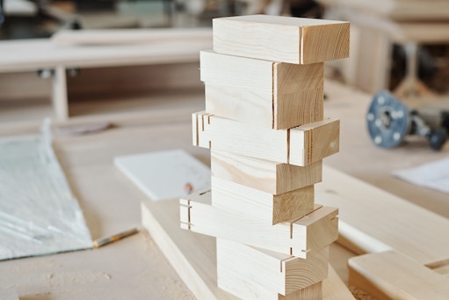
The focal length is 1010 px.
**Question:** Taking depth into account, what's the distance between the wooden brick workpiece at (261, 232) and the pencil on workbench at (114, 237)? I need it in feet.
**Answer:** 1.3

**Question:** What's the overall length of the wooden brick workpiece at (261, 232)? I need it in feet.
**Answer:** 0.7

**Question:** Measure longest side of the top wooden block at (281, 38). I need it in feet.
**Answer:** 0.5

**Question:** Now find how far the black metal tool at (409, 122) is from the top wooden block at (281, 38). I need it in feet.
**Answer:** 3.3

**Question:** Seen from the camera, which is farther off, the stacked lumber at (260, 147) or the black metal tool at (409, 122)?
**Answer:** black metal tool

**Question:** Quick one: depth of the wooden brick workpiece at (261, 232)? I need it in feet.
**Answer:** 4.3

